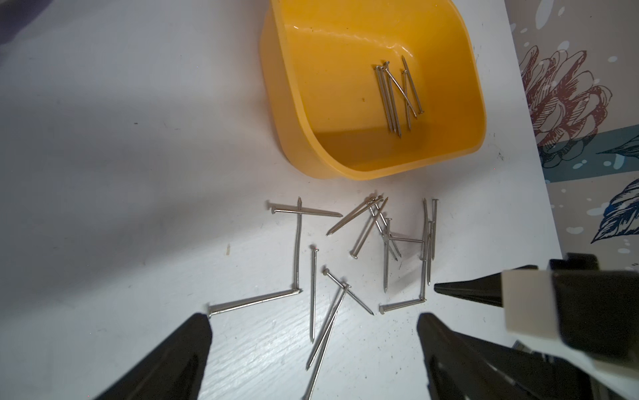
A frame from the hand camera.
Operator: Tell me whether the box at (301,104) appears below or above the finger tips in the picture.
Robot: above
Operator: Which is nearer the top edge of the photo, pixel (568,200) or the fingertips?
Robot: pixel (568,200)
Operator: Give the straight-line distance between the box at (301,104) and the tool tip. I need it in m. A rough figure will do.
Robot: ~0.11 m
